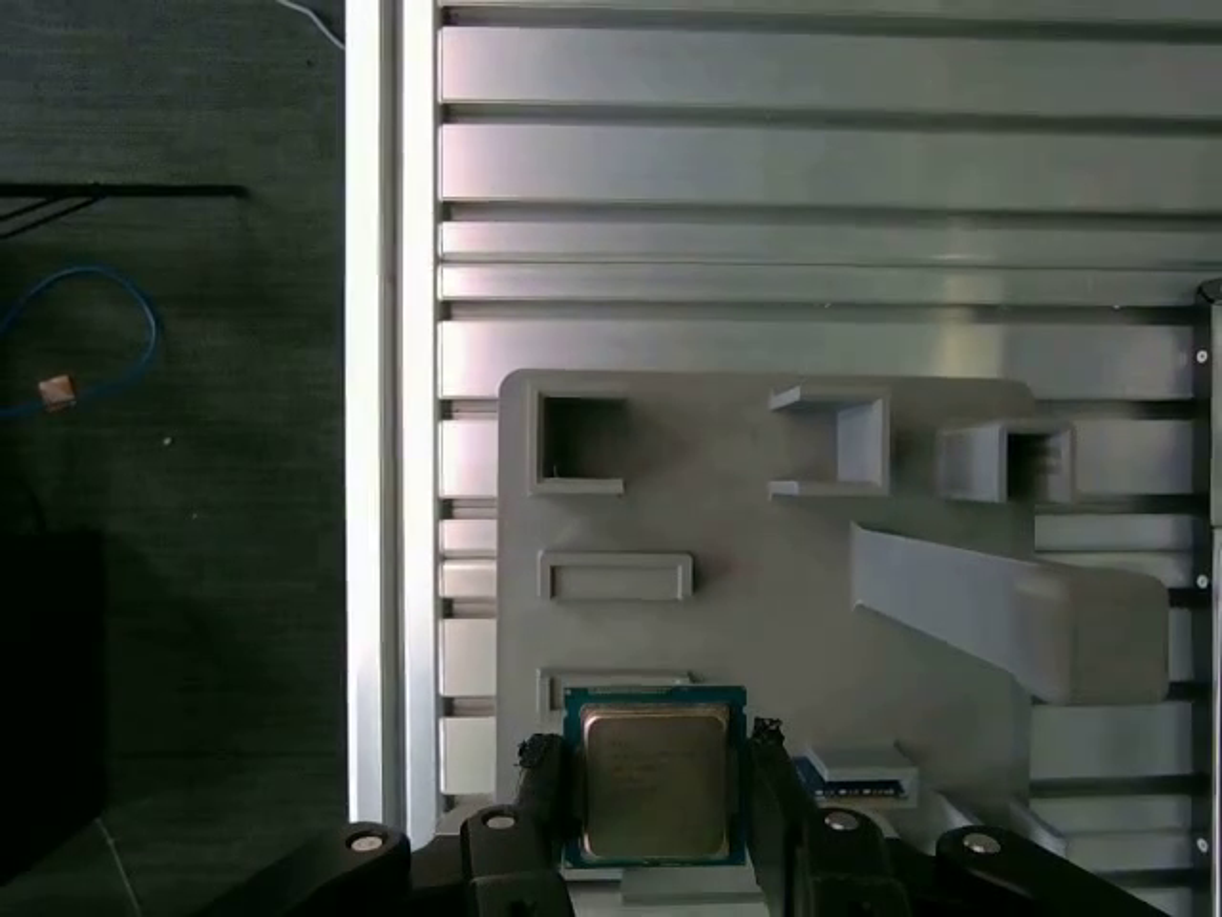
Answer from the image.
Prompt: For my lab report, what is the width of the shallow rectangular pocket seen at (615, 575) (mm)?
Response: 19 millimeters.

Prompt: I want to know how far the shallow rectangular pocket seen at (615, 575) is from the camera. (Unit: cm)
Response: 29.2 centimeters.

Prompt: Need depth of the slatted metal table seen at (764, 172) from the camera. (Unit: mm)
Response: 309 millimeters.

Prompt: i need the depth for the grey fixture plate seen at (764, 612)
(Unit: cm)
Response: 30.3 centimeters.

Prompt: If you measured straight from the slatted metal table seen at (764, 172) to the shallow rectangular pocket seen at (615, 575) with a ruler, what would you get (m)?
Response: 0.175 meters.

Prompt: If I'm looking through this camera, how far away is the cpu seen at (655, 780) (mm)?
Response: 152 millimeters.

